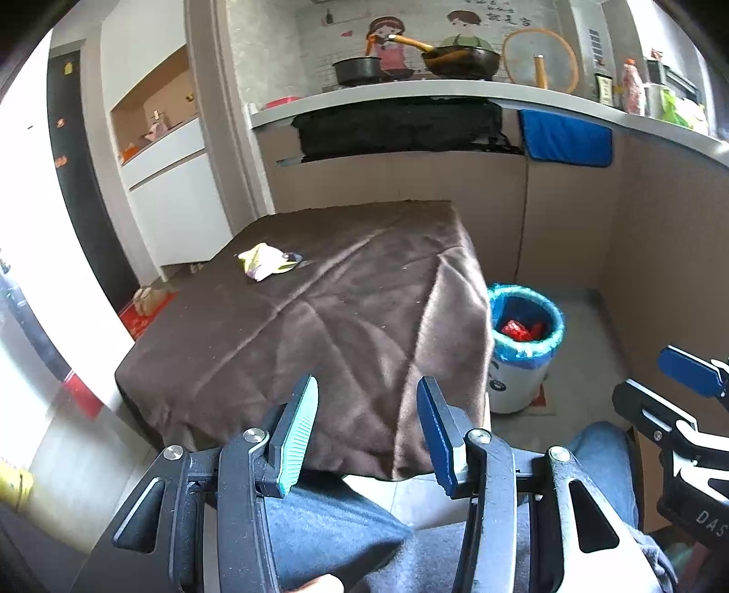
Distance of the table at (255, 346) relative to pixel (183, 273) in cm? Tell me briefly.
188.1 cm or so.
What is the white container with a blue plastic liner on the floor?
A trash bin
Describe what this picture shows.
Black and blue grippers are held in front of a surface covered with a dark brown cloth, with a kitchen counter holding pans and other items in the background.
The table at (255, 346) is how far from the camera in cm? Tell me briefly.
It's 32.1 cm away.
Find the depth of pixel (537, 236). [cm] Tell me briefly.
Estimated at 85.6 cm.
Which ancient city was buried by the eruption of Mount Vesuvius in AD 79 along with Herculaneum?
Pompeii
